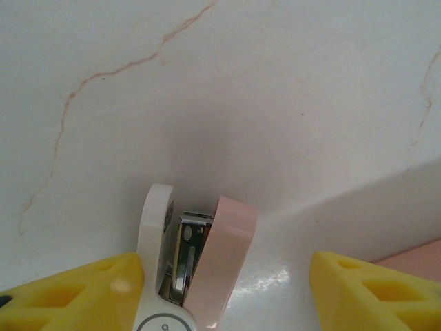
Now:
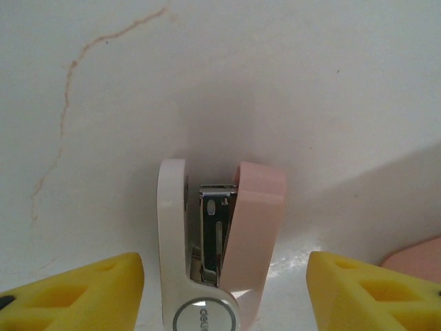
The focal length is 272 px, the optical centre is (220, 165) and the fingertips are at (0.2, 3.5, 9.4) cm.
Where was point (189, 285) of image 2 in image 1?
[156, 301]
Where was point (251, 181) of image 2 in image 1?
[226, 215]
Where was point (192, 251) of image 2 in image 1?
[167, 269]
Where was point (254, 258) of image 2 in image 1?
[217, 282]
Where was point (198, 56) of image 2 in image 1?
[184, 95]
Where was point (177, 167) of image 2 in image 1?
[164, 193]
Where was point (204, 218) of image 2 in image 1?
[180, 241]
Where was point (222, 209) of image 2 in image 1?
[197, 236]
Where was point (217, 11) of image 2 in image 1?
[202, 58]
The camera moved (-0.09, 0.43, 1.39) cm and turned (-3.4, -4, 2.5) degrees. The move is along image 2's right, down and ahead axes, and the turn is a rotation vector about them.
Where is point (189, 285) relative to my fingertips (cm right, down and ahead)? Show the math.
Same point in image 1: (156, 301)
Lens distortion: small
Corrected for the turn = (156, 301) rotated by (3.4, 4, -2.5) degrees = (183, 282)
Shift in x = 183 - 189 = -6 px, too small to triangulate
Depth ≈ 8.6 cm
Right of the camera = (x - centre x) * depth / focal length = (189 - 220) * 8.6 / 272 = -1.0 cm
Down from the camera = (y - centre y) * depth / focal length = (285 - 165) * 8.6 / 272 = 3.8 cm
Offset = (right, down, depth) - fingertips = (-1.0, 3.8, 8.6) - (0.2, 3.5, 9.4) = (-1.2, 0.3, -0.8) cm
Between the fingers? yes
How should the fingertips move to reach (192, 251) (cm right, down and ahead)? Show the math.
Same point in image 1: (167, 269)
Lens distortion: small
Corrected for the turn = (167, 269) rotated by (3.4, 4, -2.5) degrees = (191, 252)
Shift in x = 191 - 192 = -1 px, too small to triangulate
Depth ≈ 9.2 cm
Right of the camera = (x - centre x) * depth / focal length = (192 - 220) * 9.2 / 272 = -0.9 cm
Down from the camera = (y - centre y) * depth / focal length = (251 - 165) * 9.2 / 272 = 2.9 cm
Offset = (right, down, depth) - fingertips = (-0.9, 2.9, 9.2) - (0.2, 3.5, 9.4) = (-1.1, -0.6, -0.2) cm
Between the fingers? yes
